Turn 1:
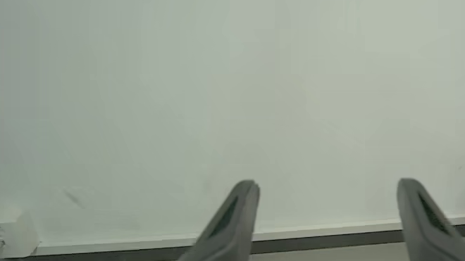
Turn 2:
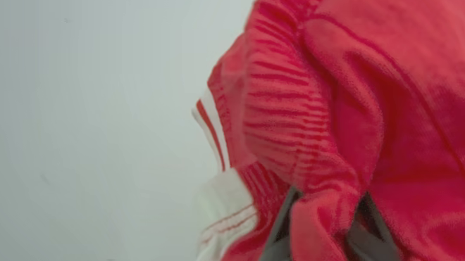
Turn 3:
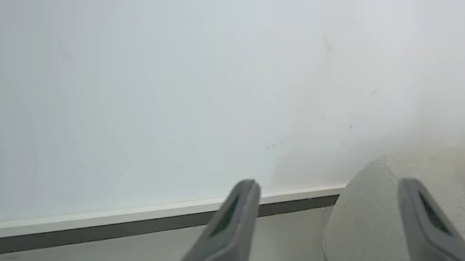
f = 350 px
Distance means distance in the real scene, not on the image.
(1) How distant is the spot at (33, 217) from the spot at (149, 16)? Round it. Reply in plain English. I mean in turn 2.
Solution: Taking depth into account, the spot at (149, 16) and the spot at (33, 217) are 14 in apart.
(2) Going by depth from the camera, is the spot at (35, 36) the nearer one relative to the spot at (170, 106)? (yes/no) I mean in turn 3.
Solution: yes
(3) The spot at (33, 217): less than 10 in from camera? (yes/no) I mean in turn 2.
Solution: no
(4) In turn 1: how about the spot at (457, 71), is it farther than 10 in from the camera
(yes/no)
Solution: yes
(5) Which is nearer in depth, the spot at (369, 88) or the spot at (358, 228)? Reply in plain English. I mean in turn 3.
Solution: Comparing the spot at (369, 88) and the spot at (358, 228), the smaller distance from the camera belongs to the spot at (358, 228).
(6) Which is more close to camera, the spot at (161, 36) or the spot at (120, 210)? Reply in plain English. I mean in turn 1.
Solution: Between the spot at (161, 36) and the spot at (120, 210), the one closer to the camera is the spot at (161, 36).
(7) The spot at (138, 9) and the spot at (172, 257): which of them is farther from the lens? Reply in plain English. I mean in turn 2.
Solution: Of the spot at (138, 9) and the spot at (172, 257), the one sitting further away is the spot at (172, 257).
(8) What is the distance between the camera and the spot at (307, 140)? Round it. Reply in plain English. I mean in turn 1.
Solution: The z-distance from the camera to the spot at (307, 140) is 27 in.
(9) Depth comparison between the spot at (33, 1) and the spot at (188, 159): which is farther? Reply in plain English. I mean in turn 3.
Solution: Depth comparison of the spot at (33, 1) and the spot at (188, 159): the farther is the spot at (188, 159).
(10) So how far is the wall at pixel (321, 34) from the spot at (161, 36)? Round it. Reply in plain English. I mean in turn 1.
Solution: The spot at (161, 36) lies at a distance from the wall at pixel (321, 34) of about 11 in.
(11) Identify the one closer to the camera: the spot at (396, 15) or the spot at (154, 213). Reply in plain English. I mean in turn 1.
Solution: Comparing the spot at (396, 15) and the spot at (154, 213), the smaller distance from the camera belongs to the spot at (396, 15).
